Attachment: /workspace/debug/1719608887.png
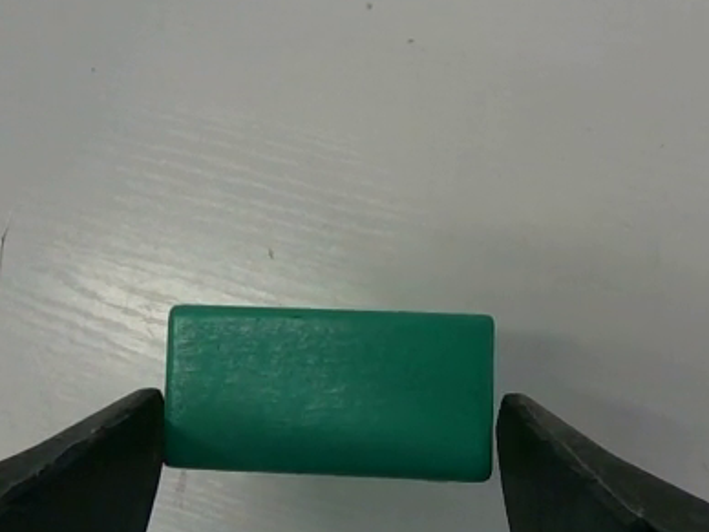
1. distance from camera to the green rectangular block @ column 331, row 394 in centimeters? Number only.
12.9
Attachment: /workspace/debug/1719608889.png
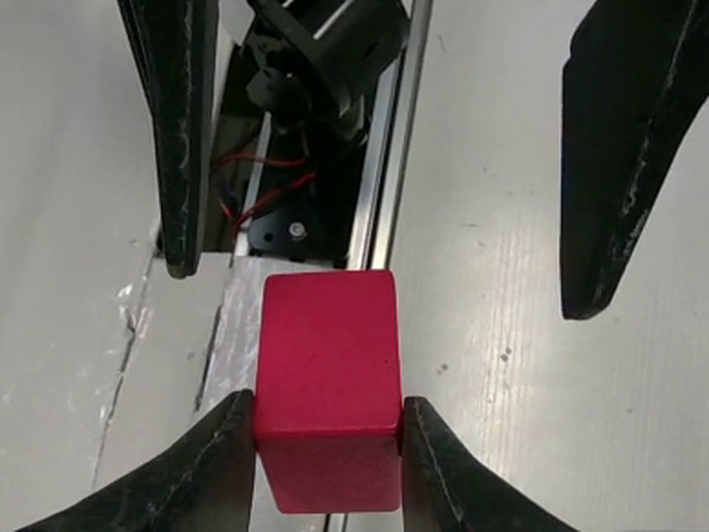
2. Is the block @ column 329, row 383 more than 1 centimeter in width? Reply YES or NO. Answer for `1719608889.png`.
YES
